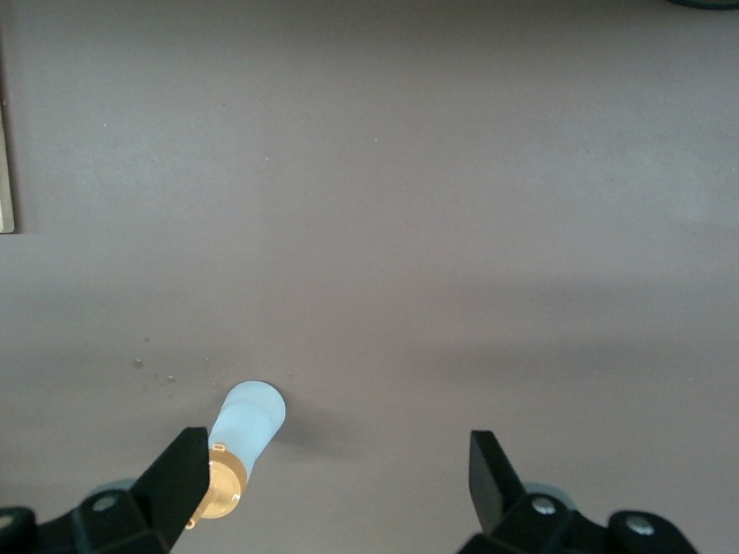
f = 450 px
I want to know how far pixel (237, 290) is from the camera. Report lengths in centimeters. Digits only. -> 50.0
Please estimate how far pixel (216, 329) lies from the bottle near (245, 439). Report lengths in centimeters. Digits only. -> 14.5
How far back from the lens is the bottle near (245, 439) in centimeters? Digits only. -> 41.1
